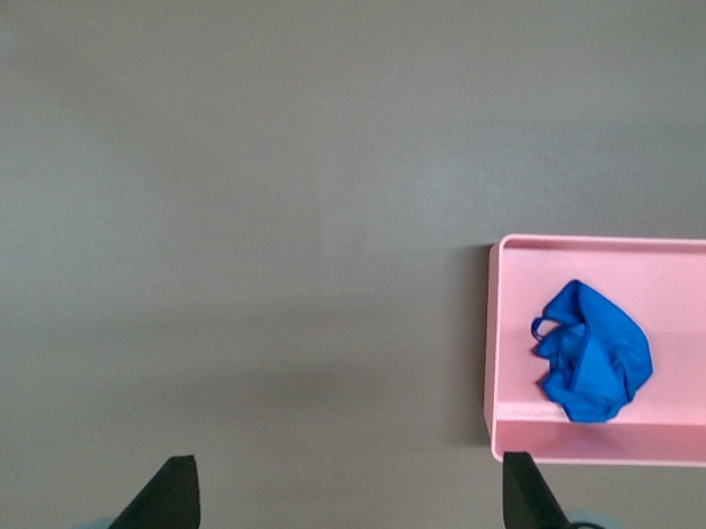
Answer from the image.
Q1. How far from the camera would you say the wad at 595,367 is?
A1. Maybe 57.1 cm.

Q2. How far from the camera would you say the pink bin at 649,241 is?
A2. Maybe 52.5 cm.

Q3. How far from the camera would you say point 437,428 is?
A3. Maybe 64.1 cm.

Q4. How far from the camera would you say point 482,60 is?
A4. Maybe 61.2 cm.

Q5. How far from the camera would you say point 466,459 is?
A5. Maybe 64.1 cm.

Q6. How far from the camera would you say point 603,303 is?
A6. Maybe 59.2 cm.

